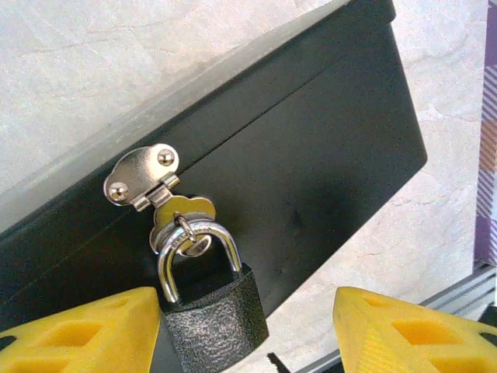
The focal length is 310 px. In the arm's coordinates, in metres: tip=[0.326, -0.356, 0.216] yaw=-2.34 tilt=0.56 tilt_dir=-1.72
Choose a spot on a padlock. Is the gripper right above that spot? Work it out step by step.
Padlock: pixel (218, 326)
Where the gripper would land: (238, 295)
Error right in the picture: about -0.008 m
Error up in the picture: about -0.009 m
Picture right, in the arm's axes = (cos(yaw), sin(yaw)) = (cos(-2.34), sin(-2.34)) = (-0.696, -0.718)
Picture up, in the arm's axes = (-sin(yaw), cos(yaw)) = (0.718, -0.696)
Move = error right * picture right + error up * picture up = -0.008 * (-0.696, -0.718) + (-0.009) * (0.718, -0.696) = (-0.001, 0.012) m
Target = tip + move = (0.326, -0.356) + (-0.001, 0.012) = (0.325, -0.344) m
Distance to move = sqrt((-0.001)^2 + 0.012^2) = 0.012 m
Lined up (within 0.02 m)? 0.012 < 0.02, so yes
